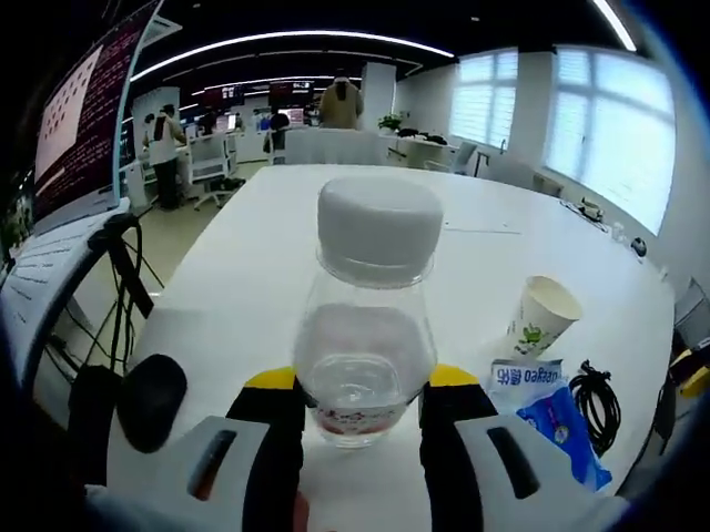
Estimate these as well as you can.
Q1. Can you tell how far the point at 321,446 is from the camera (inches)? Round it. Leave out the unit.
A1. 5

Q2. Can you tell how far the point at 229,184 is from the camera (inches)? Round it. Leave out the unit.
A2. 96

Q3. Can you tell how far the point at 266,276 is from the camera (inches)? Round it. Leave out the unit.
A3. 11

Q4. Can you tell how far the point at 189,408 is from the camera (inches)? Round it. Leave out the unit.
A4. 5

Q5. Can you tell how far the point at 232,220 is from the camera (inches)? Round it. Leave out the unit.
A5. 17

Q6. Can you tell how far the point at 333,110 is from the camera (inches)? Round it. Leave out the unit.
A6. 85

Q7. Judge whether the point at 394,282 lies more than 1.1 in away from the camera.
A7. yes

